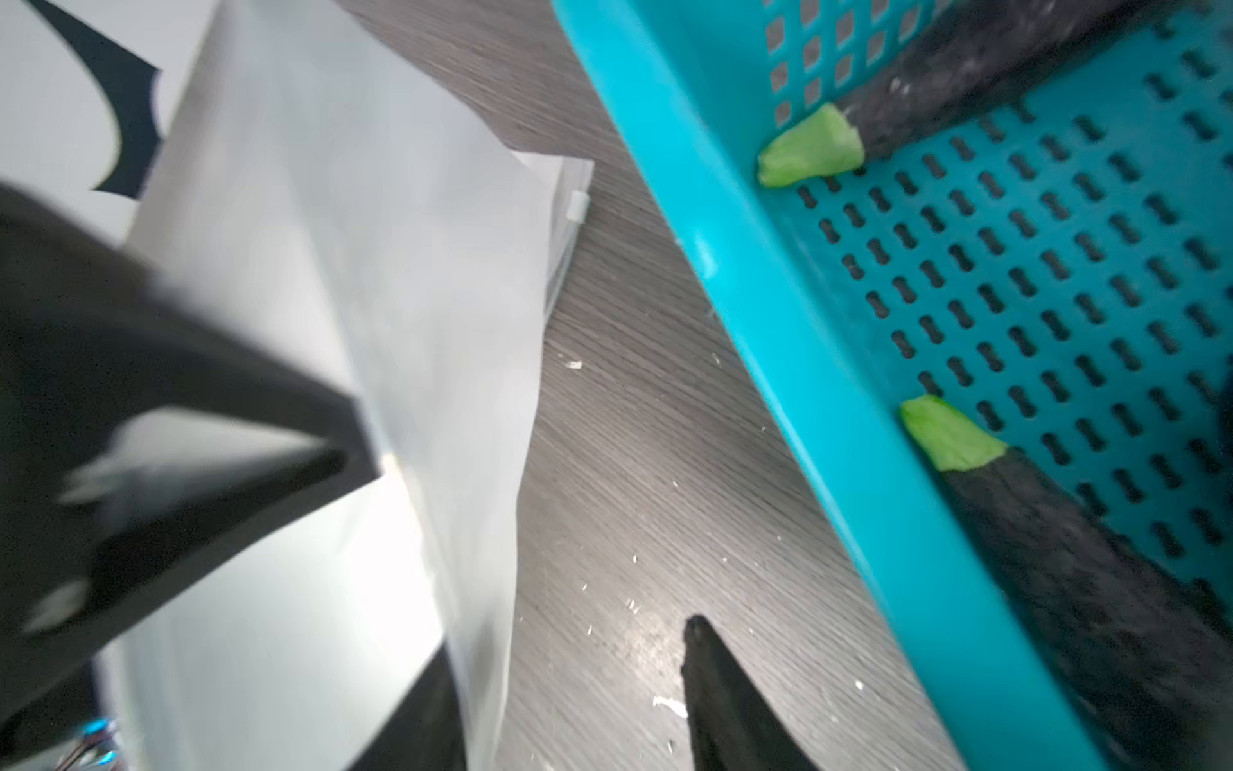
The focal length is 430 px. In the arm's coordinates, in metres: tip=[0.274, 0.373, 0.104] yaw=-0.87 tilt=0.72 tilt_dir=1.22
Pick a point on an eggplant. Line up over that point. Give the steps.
Eggplant: pixel (991, 46)
Going straight down, the gripper lands at: (680, 558)
Offset right in the image ≈ 0.097 m
Offset up in the image ≈ 0.142 m
Image right, in the arm's axes = (cos(yaw), sin(yaw)) = (cos(-0.87), sin(-0.87)) = (0.645, -0.764)
Image up, in the arm's axes = (-sin(yaw), cos(yaw)) = (0.764, 0.645)
Move = offset right × image right + offset up × image up = 0.097 × (0.645, -0.764) + 0.142 × (0.764, 0.645) = (0.171, 0.017) m
Target = tip + move = (0.274, 0.373) + (0.171, 0.017) = (0.445, 0.390) m
Length of the move = √(0.171² + 0.017²) = 0.172 m
Lined up to begin with (within 0.02 m)? 0.172 ≥ 0.02, so no
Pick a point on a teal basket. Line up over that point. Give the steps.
Teal basket: pixel (1004, 271)
Going straight down, the gripper lands at: (680, 558)
Offset right in the image ≈ 0.107 m
Offset up in the image ≈ 0.093 m
Image right, in the arm's axes = (cos(yaw), sin(yaw)) = (cos(-0.87), sin(-0.87)) = (0.645, -0.764)
Image up, in the arm's axes = (-sin(yaw), cos(yaw)) = (0.764, 0.645)
Move = offset right × image right + offset up × image up = 0.107 × (0.645, -0.764) + 0.093 × (0.764, 0.645) = (0.140, -0.022) m
Target = tip + move = (0.274, 0.373) + (0.140, -0.022) = (0.414, 0.351) m
Length of the move = √(0.140² + (-0.022)²) = 0.142 m
Lined up to begin with (within 0.02 m)? 0.142 ≥ 0.02, so no
